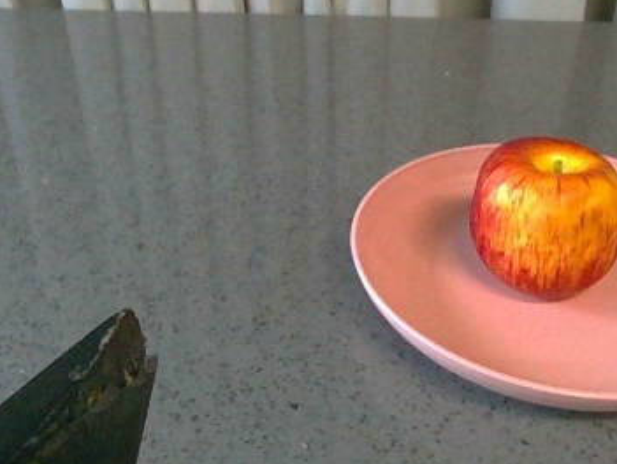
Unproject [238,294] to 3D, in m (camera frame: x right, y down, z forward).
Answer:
(-0.033, 0.030, 0.347)

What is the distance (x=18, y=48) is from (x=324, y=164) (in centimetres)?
35.8

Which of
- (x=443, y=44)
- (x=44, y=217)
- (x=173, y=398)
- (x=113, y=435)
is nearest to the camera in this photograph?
(x=113, y=435)

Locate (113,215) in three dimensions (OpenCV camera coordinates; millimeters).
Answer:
(-111, -10, 410)

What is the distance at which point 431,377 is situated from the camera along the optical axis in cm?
29.8

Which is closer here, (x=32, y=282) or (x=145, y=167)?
(x=32, y=282)

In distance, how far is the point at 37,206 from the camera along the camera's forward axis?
0.419 m

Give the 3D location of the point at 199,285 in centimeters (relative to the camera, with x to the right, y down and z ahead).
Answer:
(-5.3, 2.6, 35.4)

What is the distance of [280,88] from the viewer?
0.561m

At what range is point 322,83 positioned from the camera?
22.48 inches

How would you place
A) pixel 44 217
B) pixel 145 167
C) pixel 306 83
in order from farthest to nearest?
pixel 306 83, pixel 145 167, pixel 44 217

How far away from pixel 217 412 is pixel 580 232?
16.8 cm

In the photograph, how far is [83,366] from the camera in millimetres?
87

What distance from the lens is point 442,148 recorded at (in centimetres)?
47.2

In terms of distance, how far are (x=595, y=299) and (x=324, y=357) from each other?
0.433 ft

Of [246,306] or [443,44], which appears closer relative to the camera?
[246,306]

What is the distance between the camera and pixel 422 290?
0.336 m

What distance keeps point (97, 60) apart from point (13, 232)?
27.1 centimetres

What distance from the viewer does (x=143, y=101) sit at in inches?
21.42

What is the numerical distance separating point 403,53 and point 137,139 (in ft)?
0.871

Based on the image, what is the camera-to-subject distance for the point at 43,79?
58.4 cm

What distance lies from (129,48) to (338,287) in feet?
1.303

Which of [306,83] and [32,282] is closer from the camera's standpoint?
[32,282]
